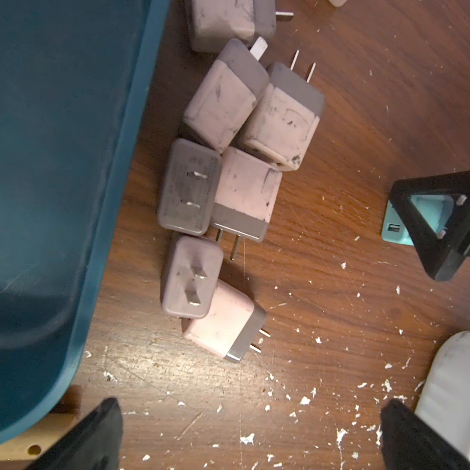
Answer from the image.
If arms enter from the left and right edges of the photo and the nearer arm always does the grasp, should the left arm take the blue bin at x=11, y=87?

yes

If this image were projected onto a see-through screen, is the blue bin at x=11, y=87 on the left or right for viewers behind the screen?

right

